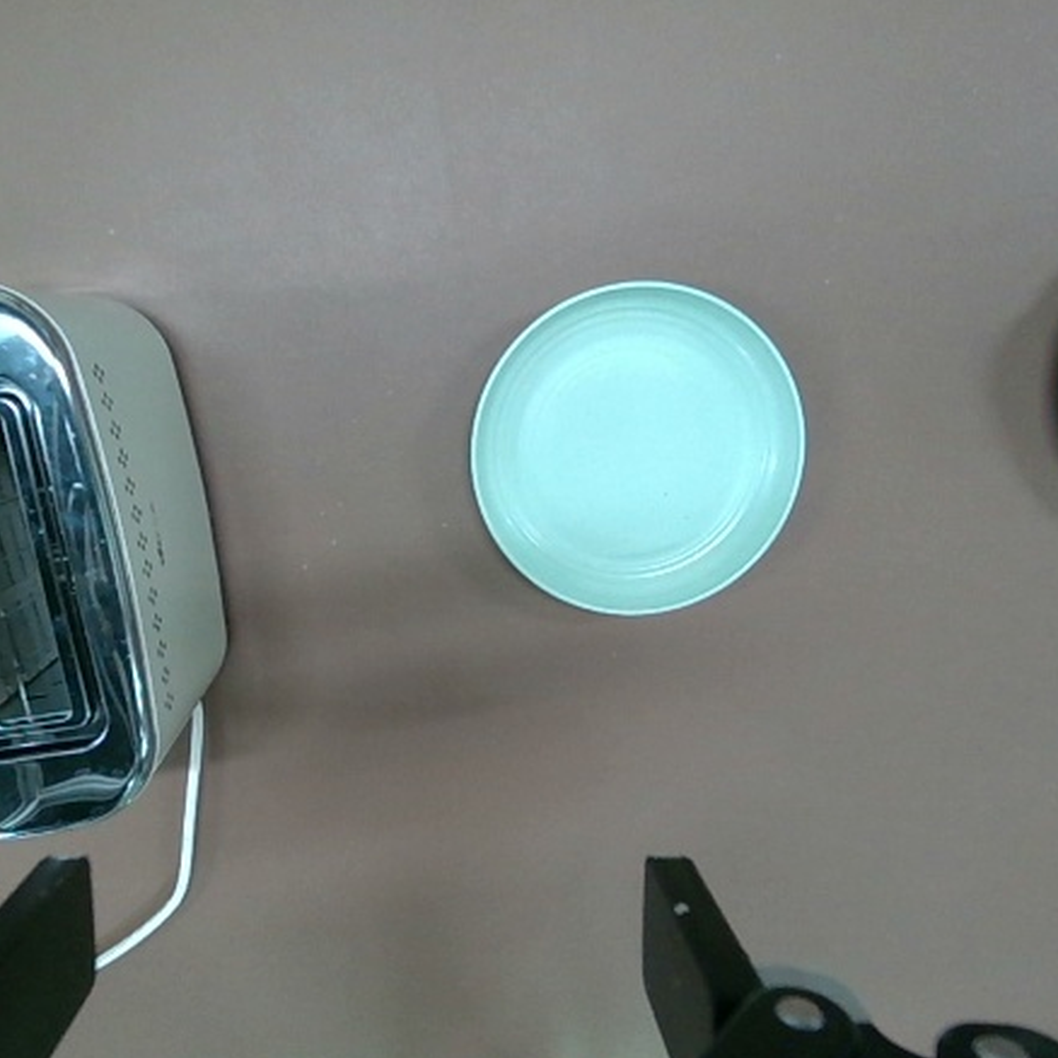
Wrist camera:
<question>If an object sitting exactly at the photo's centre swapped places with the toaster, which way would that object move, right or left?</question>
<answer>Left.</answer>
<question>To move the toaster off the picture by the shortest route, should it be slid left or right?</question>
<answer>Left.</answer>
